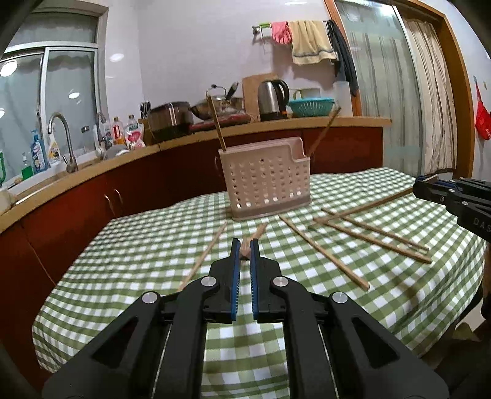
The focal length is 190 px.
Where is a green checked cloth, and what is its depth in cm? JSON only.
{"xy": [142, 252], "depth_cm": 32.6}
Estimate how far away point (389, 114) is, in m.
1.15
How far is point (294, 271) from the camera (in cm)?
23.5
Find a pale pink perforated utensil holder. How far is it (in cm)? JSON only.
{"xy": [266, 175], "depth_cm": 36.4}
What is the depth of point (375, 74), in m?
1.04
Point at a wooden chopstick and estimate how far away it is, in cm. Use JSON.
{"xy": [340, 265], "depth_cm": 21.9}
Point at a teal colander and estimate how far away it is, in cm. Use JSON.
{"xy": [309, 107], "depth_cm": 90.6}
